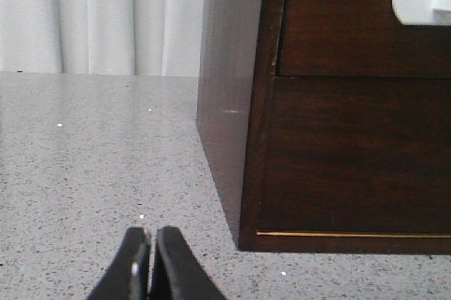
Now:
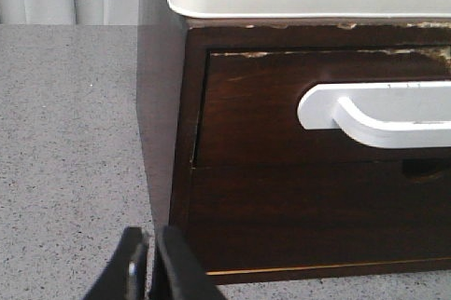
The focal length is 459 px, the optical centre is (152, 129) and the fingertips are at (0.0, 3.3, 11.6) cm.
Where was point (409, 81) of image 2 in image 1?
out of view
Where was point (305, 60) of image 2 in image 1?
out of view
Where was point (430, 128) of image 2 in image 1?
out of view
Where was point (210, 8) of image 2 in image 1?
out of view
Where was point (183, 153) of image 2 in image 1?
[265, 53]
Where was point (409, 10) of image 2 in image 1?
out of view
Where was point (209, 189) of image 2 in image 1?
[293, 107]
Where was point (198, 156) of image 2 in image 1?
[281, 59]
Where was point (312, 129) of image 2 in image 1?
[410, 24]
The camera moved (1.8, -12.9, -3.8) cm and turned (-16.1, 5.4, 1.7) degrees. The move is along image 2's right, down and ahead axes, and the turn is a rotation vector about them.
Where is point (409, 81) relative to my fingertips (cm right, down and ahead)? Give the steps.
Match in image 1: out of view, so can't triangulate
Depth by eye ≈ 26.6 cm
Right of the camera ≈ 14.7 cm
Down from the camera ≈ -2.8 cm
From the fingertips = (right, down, depth) - fingertips = (14.7, -2.8, 26.6) - (0.0, 3.3, 11.6) = (14.7, -6.1, 15.0) cm
Between the fingers? no
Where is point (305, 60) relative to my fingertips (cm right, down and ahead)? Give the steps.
Match in image 1: out of view, so can't triangulate
Depth by eye ≈ 25.0 cm
Right of the camera = (x - centre x) · depth / focal length = (305 - 152) · 25.0 / 459 = 8.3 cm
Down from the camera = (y - centre y) · depth / focal length = (60 - 129) · 25.0 / 459 = -3.8 cm
From the fingertips = (right, down, depth) - fingertips = (8.3, -3.8, 25.0) - (0.0, 3.3, 11.6) = (8.3, -7.1, 13.4) cm
Between the fingers? no
